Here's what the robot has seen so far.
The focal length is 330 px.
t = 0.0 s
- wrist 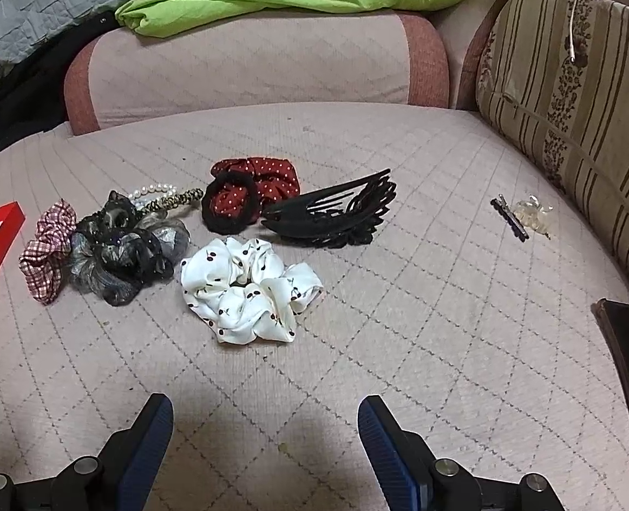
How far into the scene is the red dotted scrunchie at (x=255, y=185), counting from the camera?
27.4 cm.
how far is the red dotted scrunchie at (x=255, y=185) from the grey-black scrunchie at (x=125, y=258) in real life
12.2 cm.
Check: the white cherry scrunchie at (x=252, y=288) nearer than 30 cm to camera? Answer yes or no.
Yes.
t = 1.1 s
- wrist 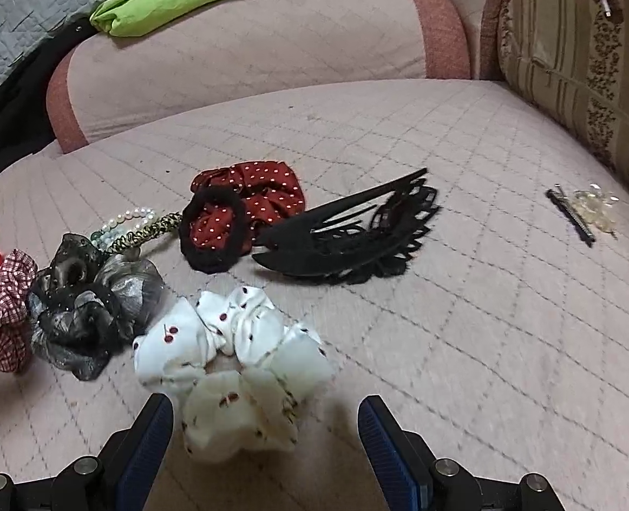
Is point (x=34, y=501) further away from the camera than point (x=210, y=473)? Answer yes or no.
No.
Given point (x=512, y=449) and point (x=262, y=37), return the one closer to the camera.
Point (x=512, y=449).
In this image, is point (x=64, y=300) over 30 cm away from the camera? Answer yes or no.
No.
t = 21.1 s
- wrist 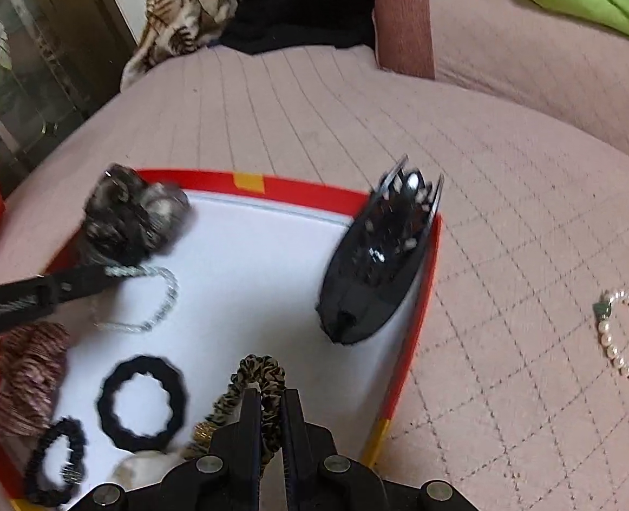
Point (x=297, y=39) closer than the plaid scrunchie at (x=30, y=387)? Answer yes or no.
No.
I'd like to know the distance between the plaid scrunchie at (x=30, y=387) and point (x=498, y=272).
29.9 cm.
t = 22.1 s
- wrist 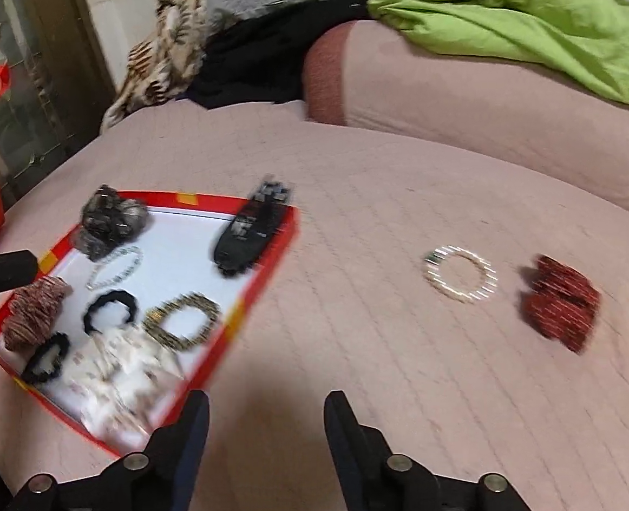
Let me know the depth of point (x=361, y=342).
23.7 cm.
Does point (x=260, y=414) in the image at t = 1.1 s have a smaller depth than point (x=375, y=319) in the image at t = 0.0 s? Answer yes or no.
Yes.
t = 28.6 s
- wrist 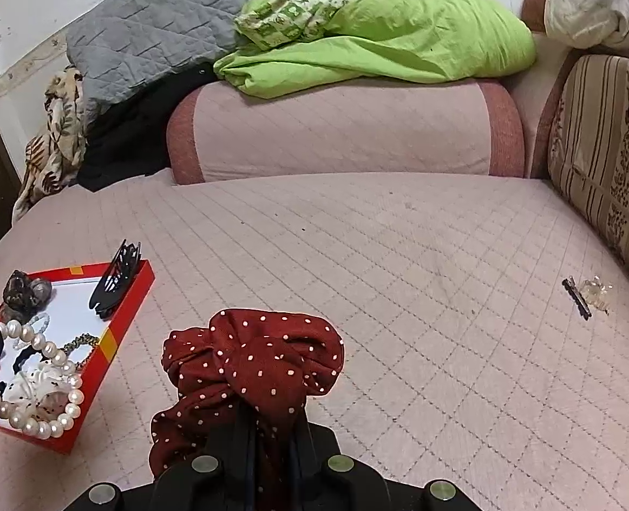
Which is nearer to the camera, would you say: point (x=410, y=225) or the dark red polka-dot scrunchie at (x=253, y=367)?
The dark red polka-dot scrunchie at (x=253, y=367).
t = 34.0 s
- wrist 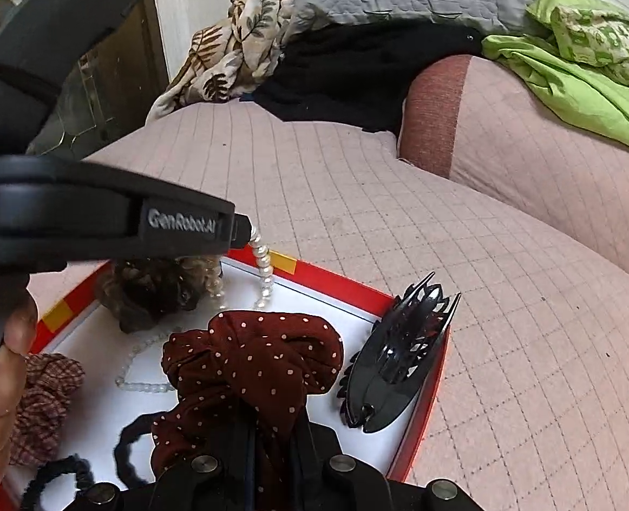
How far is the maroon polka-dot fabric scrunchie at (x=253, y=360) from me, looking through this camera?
9.8 cm.
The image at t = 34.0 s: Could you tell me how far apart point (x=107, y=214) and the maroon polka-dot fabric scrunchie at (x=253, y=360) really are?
6.2 cm.
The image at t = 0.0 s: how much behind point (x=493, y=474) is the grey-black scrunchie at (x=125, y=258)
7.0 cm.
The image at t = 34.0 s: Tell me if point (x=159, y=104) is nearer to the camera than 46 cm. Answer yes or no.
No.
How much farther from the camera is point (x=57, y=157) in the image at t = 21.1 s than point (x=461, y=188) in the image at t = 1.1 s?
21.2 cm.
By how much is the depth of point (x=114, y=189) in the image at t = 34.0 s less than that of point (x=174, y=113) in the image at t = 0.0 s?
50.5 cm.
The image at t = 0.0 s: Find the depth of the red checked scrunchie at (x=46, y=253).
18.2 cm.
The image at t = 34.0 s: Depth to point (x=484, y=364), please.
22.0 cm.
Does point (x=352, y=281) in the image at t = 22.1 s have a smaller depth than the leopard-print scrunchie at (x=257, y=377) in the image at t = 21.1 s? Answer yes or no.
No.
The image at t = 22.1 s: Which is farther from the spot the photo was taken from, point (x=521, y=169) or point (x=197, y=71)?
Point (x=197, y=71).
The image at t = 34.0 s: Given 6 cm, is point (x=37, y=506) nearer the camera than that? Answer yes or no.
No.
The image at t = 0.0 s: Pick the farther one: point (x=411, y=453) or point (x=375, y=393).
Point (x=375, y=393).
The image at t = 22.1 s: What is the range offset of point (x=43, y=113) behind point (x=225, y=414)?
59.3 cm.
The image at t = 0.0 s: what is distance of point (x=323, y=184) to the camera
33.1 cm.
